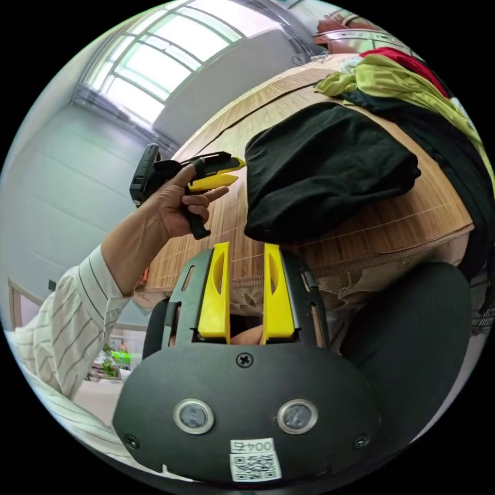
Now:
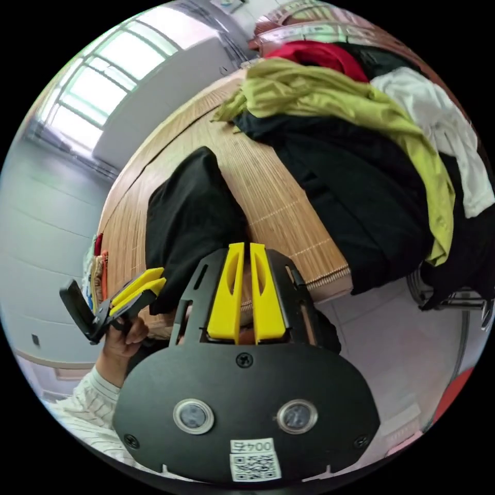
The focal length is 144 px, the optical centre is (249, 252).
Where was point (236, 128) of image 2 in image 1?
[346, 101]
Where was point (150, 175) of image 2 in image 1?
[233, 135]
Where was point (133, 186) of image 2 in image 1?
[207, 148]
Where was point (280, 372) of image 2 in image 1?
on the gripper
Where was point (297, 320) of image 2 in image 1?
on the gripper
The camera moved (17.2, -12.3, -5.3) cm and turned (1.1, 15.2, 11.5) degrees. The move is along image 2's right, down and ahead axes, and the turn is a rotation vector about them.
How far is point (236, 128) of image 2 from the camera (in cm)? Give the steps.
Match in image 1: (346, 101)
Lens distortion: too large to triangulate
Depth ≈ 34.7 cm
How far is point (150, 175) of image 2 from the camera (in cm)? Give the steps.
Match in image 1: (233, 135)
Lens distortion: too large to triangulate
Depth ≈ 57.2 cm
